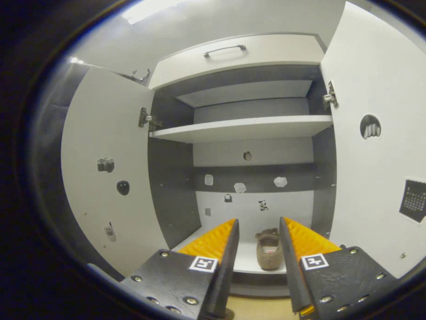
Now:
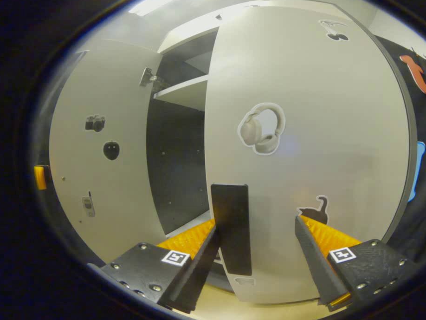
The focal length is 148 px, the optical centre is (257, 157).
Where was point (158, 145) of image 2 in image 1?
[157, 178]
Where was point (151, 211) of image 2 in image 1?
[158, 233]
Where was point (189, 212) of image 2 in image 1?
[185, 231]
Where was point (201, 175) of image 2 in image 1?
[192, 199]
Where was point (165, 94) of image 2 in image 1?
[164, 135]
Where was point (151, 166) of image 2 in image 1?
[154, 196]
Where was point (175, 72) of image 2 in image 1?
[167, 109]
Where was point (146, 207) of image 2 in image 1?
[154, 231]
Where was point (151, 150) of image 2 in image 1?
[153, 183]
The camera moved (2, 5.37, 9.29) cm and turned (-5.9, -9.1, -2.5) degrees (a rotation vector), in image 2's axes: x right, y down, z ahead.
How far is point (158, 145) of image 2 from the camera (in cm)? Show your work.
Same point in image 1: (157, 178)
Lens distortion: too large to triangulate
Depth by eye ≈ 32.1 cm
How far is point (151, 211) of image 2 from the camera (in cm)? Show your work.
Same point in image 1: (158, 233)
Lens distortion: too large to triangulate
Depth by eye ≈ 27.7 cm
